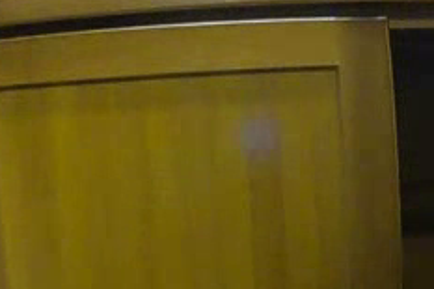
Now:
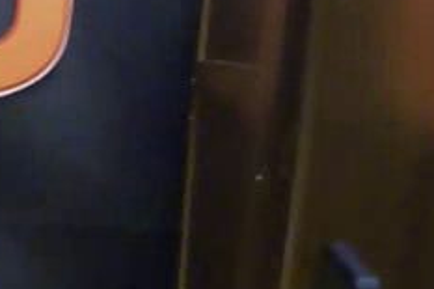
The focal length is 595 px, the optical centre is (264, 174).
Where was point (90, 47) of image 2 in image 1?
hidden
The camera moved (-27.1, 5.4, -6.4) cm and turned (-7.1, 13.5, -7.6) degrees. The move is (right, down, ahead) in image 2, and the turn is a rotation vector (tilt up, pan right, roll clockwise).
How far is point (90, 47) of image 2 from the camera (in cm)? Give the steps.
In image 1: hidden, so can't triangulate
Depth by eye ≈ 69.9 cm
